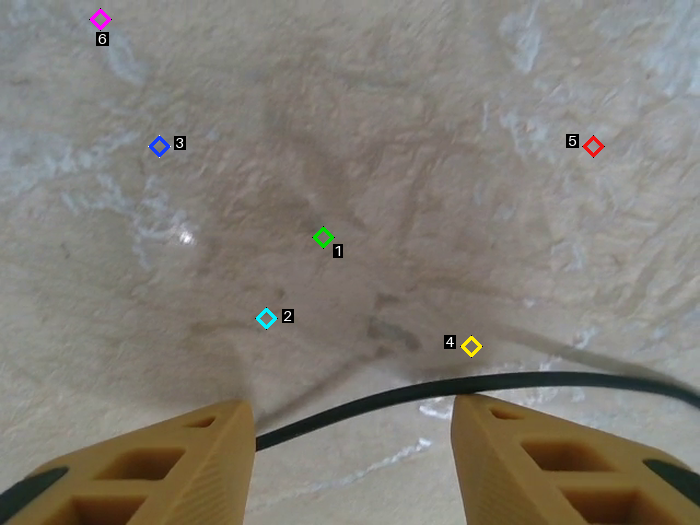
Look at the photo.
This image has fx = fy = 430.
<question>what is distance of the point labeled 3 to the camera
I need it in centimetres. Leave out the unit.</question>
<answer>7.9</answer>
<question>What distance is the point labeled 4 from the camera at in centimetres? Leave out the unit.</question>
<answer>9.6</answer>
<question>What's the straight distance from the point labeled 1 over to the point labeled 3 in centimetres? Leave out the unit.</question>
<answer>3.5</answer>
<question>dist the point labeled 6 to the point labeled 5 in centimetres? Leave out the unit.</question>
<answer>9.1</answer>
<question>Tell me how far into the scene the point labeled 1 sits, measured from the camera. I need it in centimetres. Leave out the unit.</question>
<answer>8.6</answer>
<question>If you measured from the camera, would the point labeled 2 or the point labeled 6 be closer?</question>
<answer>point labeled 6</answer>
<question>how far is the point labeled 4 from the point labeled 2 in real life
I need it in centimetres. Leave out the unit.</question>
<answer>4.6</answer>
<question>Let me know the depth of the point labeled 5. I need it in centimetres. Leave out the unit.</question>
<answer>8.1</answer>
